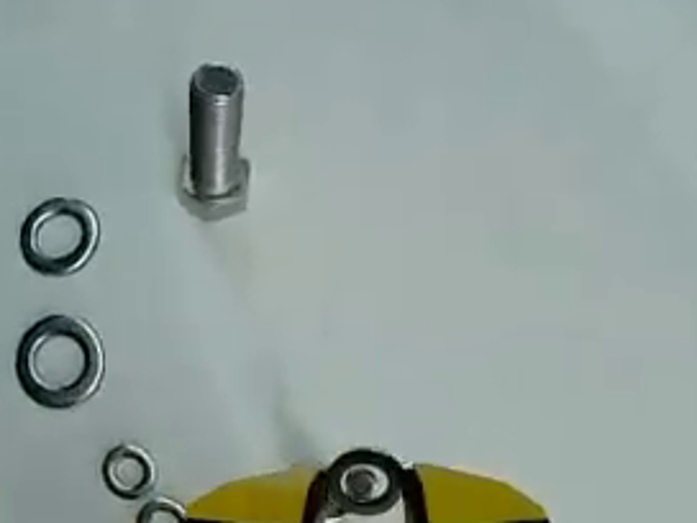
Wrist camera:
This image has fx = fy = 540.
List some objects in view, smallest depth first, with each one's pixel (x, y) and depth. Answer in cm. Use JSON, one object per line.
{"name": "metal bolt", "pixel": [362, 485], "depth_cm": 12.7}
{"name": "metal washer", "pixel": [42, 332], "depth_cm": 18.1}
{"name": "metal bolt", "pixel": [216, 175], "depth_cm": 20.9}
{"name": "metal washer", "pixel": [80, 211], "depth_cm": 21.1}

